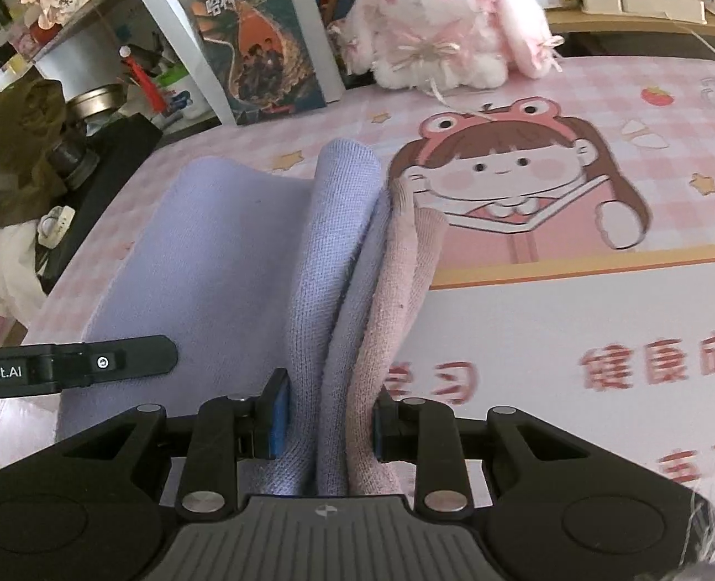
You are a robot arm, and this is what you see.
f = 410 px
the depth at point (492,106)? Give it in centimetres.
Relative to the camera, point (492,106) sits at a depth of 36.3cm.

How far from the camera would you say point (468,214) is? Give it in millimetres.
The z-distance from the camera to point (468,214) is 286mm.

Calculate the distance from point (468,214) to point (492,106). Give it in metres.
The segment joining point (468,214) and point (492,106) has a length of 0.157m.

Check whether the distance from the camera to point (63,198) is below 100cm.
Yes

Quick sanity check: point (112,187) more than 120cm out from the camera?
No

